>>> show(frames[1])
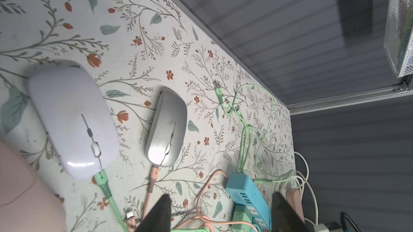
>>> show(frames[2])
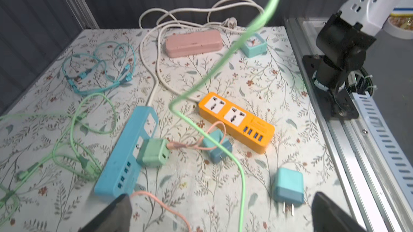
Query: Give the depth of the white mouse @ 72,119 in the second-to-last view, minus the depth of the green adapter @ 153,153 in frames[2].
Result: -0.127m.
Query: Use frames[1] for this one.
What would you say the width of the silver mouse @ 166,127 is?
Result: Approximately 0.055m.
